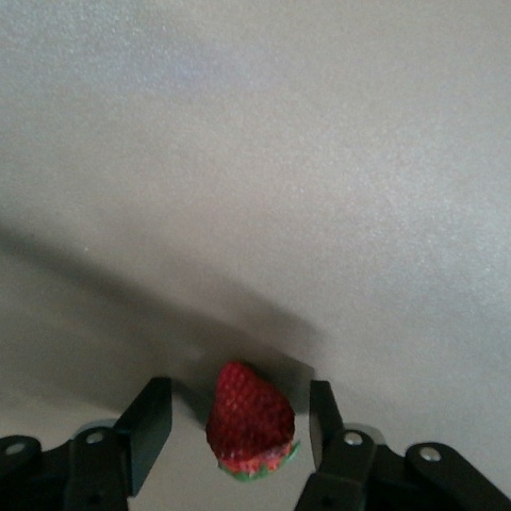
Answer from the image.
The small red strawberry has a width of 30 mm.
